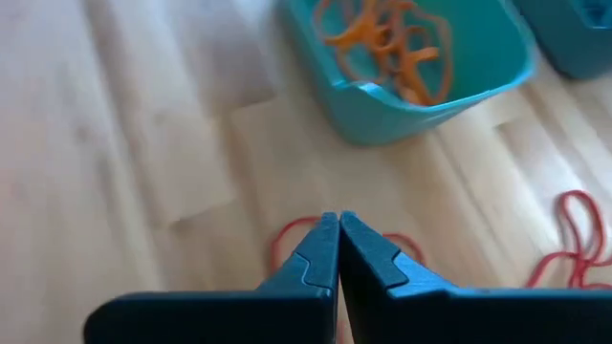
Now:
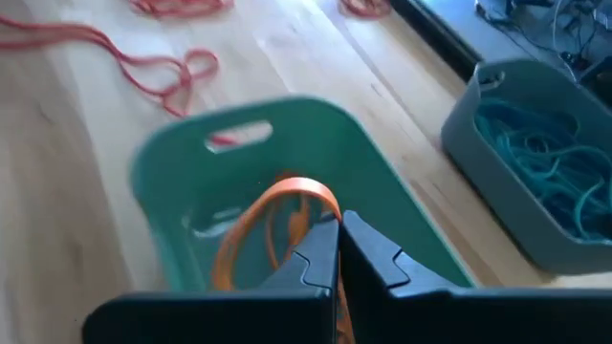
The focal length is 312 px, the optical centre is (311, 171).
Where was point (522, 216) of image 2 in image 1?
[557, 21]
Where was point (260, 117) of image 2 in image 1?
out of view
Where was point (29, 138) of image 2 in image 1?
out of view
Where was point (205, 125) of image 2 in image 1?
out of view
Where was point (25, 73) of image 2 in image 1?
out of view
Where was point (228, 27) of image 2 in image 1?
out of view
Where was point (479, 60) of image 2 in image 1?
out of view
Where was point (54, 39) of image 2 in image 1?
out of view
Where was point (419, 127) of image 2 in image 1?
out of view
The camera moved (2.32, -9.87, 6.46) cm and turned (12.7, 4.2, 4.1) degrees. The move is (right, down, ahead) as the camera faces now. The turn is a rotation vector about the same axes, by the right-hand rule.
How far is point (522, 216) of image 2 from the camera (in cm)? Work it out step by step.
Same point in image 1: (557, 21)
Lens distortion: small
Without the rotation = (557, 21) rotated by (-12.7, -4.2, -4.1) degrees = (497, 90)
Shift in y = 90 − 216 = -126 px
Pixels from centre = 90 − 171 = -81 px
Depth = (focal length × move down − pixels from centre × move ahead) / shift = (312 × (-9.87) − (-81) × 6.46) / (-126) = (-3079.44 − (-523.26)) / (-126) = -2556.18 / (-126) = 20.3 cm
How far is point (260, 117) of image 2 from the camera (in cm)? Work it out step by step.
Same point in image 1: out of view, so can't triangulate
Depth ≈ 14.9 cm
